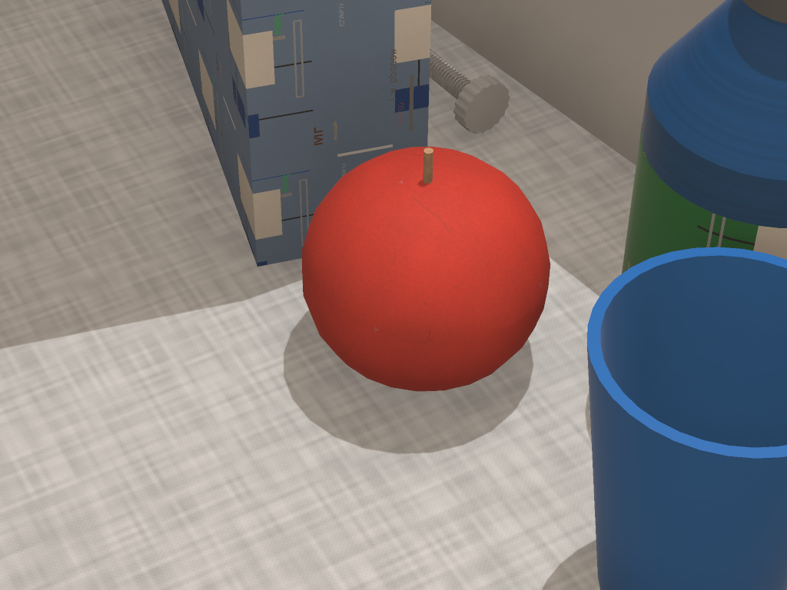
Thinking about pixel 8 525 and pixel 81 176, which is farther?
pixel 81 176

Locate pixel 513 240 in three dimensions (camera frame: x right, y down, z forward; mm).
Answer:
(32, -14, 455)

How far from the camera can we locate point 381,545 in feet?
1.473

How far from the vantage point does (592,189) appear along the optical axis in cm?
55.5

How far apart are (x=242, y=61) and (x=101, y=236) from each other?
3.56 inches

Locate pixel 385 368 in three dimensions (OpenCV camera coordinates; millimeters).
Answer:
(-2, 20, 461)

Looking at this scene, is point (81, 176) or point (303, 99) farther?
point (81, 176)

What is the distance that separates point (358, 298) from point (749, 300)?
10.2cm

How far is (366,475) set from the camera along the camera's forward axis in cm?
46.6

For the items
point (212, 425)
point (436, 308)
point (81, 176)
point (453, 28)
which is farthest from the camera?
point (453, 28)

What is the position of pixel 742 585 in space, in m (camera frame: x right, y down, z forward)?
(0.081, 0.068, 0.400)

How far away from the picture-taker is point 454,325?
1.474 ft

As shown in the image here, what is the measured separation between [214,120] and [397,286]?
13.4 centimetres

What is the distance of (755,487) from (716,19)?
0.377 feet

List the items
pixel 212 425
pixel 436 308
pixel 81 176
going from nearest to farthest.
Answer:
pixel 436 308 < pixel 212 425 < pixel 81 176

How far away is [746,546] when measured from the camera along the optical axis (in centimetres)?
38.7

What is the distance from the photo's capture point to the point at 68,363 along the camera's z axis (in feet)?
1.627

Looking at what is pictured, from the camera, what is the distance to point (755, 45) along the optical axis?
398mm

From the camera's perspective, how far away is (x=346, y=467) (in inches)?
18.43

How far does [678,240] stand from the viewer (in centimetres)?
42.6

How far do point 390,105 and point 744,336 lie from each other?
135 mm

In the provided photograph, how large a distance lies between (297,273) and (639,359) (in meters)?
0.142
